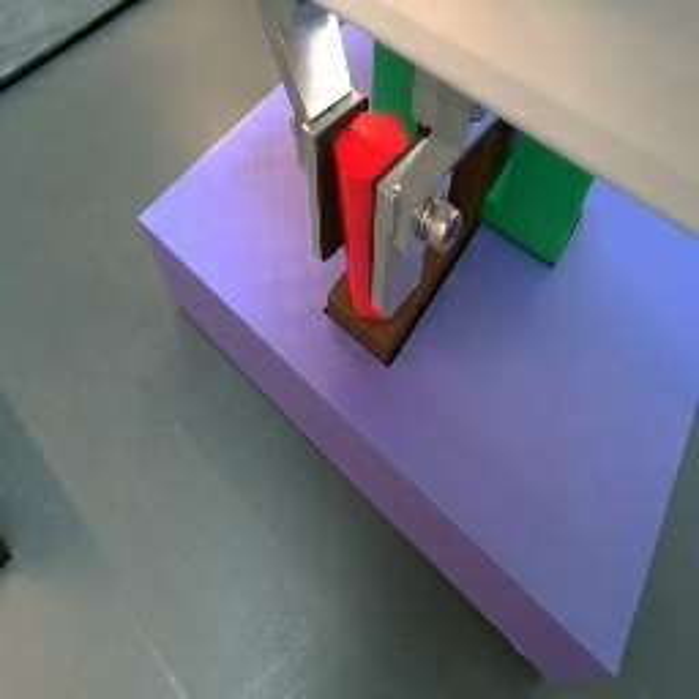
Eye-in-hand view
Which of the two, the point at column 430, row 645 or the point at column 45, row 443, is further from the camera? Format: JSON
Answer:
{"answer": "point at column 45, row 443"}
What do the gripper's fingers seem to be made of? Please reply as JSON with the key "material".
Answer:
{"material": "metal"}
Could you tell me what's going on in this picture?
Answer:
A robot gripper is holding a red faceted piece over a purple-blue block, with brown and green pieces beside it, on a grey surface.
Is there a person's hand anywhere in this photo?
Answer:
No, there is no hand in view.
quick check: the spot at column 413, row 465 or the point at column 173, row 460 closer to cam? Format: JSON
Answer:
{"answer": "spot at column 413, row 465"}
